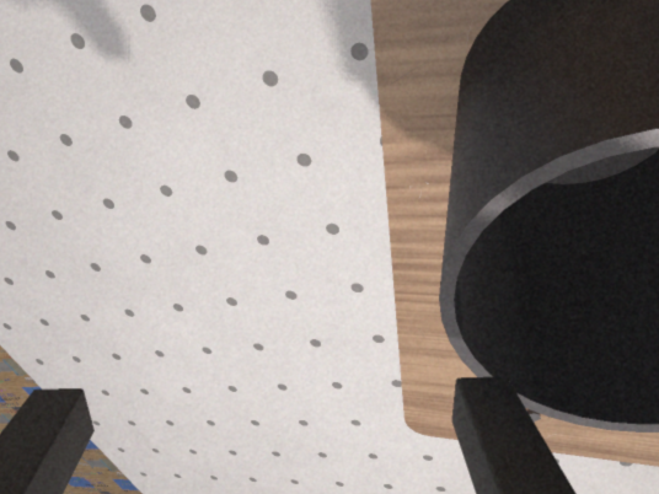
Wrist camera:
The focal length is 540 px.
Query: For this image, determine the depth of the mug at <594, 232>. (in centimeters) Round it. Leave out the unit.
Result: 18
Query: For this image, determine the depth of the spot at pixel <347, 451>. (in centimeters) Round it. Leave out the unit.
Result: 36
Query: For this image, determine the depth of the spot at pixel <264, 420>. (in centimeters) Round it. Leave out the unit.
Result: 36
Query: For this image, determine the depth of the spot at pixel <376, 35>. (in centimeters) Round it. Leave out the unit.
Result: 19
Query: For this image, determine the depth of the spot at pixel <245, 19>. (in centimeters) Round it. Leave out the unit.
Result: 19
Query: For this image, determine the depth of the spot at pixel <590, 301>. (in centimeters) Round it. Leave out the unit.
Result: 15
